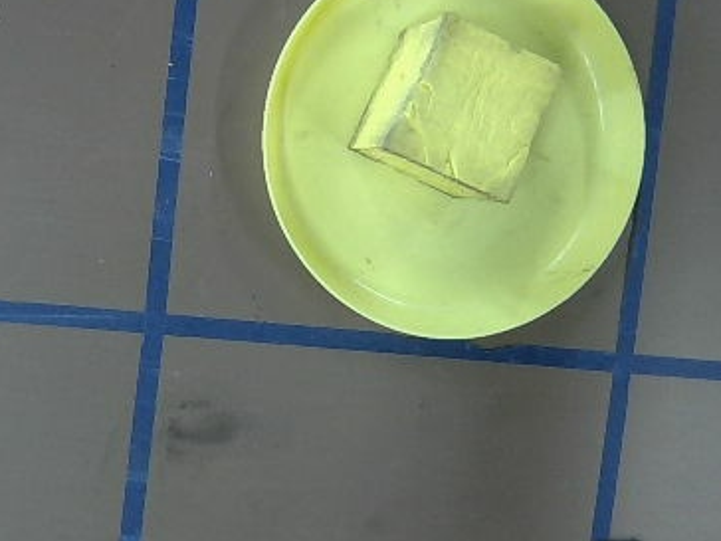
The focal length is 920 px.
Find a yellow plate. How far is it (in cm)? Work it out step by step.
Location: (426, 264)
Endpoints: (264, 137), (642, 137)
Apparent size = 642 − 264 = 378 px
Actual size ≈ 18.3 cm
Distance from the camera = focal length × actual size / apparent size = 920 × 18.3 / 378 = 44.5 cm
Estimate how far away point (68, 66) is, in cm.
41.2
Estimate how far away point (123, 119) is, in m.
0.417
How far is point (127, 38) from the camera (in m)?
0.415
